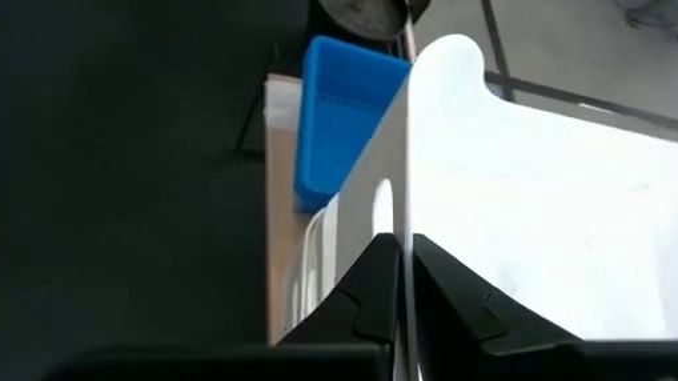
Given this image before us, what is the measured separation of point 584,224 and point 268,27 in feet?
1.53

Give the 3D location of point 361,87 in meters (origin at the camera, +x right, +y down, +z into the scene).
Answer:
(0.018, -0.082, 0.345)

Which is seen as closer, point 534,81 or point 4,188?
point 4,188

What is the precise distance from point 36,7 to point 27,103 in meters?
0.12

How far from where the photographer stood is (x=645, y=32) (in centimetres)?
271.0

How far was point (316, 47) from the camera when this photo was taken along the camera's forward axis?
0.31 meters

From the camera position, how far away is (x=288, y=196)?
32.5 centimetres

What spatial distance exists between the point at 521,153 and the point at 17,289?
0.40m

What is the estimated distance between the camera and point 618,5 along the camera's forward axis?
2.73 m

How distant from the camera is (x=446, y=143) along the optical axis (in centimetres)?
19.7

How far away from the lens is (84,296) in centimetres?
38.2

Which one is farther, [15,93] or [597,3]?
[597,3]

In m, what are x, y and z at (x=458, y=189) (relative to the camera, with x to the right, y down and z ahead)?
(0.060, 0.000, 0.215)

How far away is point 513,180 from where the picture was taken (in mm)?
225

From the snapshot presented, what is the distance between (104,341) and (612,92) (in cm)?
265.3

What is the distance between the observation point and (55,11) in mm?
473

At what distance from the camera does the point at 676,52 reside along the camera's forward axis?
9.038 ft

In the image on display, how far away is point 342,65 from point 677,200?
23.4 centimetres

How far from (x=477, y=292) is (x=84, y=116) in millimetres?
466

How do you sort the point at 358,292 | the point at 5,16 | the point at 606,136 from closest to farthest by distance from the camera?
1. the point at 358,292
2. the point at 606,136
3. the point at 5,16

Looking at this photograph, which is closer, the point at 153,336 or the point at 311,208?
the point at 311,208

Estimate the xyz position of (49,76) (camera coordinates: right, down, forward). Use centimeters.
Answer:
(-28.4, -11.2, 44.5)

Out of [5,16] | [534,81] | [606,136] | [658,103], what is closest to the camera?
[606,136]
